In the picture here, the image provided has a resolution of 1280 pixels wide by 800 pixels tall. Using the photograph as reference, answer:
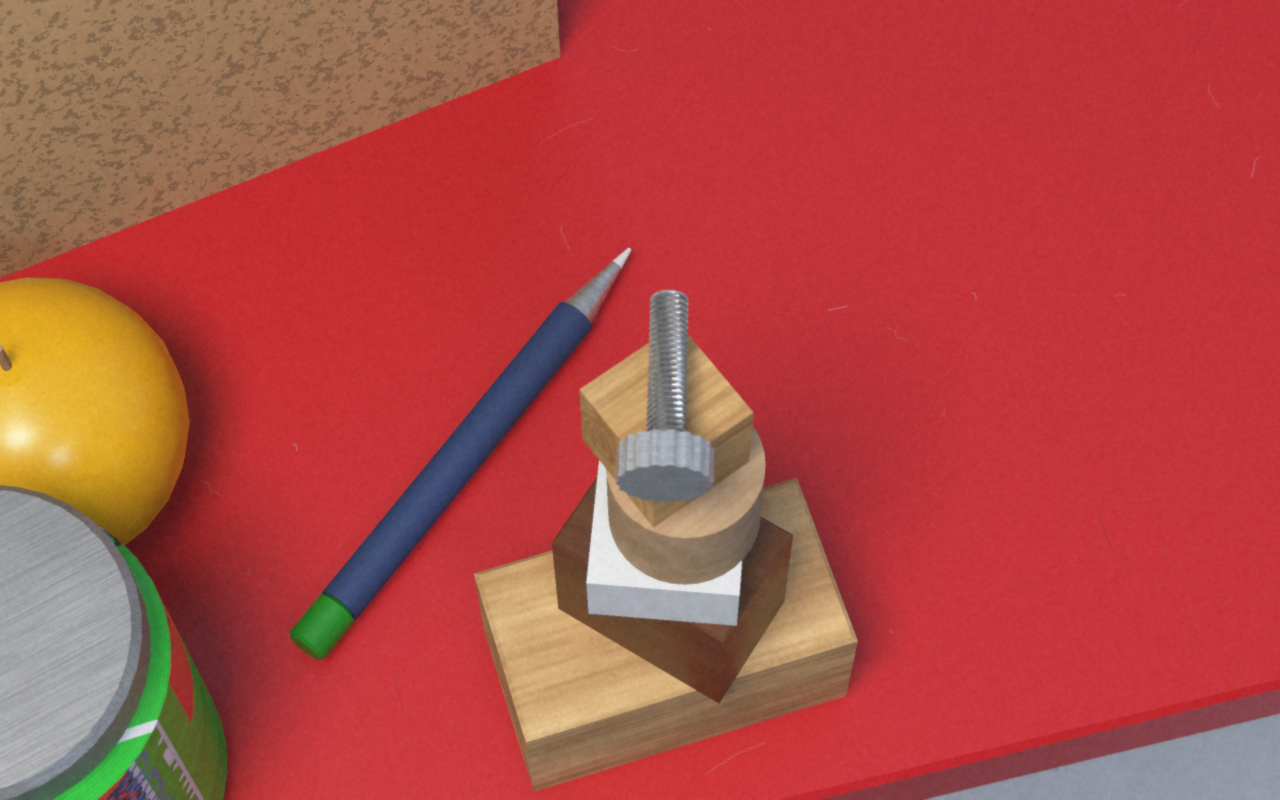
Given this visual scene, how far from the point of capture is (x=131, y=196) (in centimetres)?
71.4

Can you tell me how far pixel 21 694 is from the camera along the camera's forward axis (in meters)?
0.554

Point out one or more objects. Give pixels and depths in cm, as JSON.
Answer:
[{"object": "marker", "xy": [451, 467], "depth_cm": 68.3}]

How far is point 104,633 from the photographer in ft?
1.837

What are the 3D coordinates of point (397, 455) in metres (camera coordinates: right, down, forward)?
(-0.066, 0.015, 0.697)

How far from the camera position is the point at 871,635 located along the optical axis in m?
0.675

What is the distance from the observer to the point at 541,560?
2.085ft

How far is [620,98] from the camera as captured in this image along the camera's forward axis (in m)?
0.744

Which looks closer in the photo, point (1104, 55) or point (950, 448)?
point (950, 448)

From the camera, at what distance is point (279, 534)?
68.8cm

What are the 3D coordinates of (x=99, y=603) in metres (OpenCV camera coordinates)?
(-0.119, 0.045, 0.563)

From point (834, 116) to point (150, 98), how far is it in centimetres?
19.6

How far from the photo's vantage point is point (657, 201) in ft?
2.394

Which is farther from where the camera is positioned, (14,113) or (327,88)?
(327,88)

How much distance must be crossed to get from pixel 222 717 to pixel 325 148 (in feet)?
0.562

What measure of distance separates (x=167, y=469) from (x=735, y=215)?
0.180m

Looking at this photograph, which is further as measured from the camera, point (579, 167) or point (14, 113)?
point (579, 167)

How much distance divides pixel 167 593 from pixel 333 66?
150mm
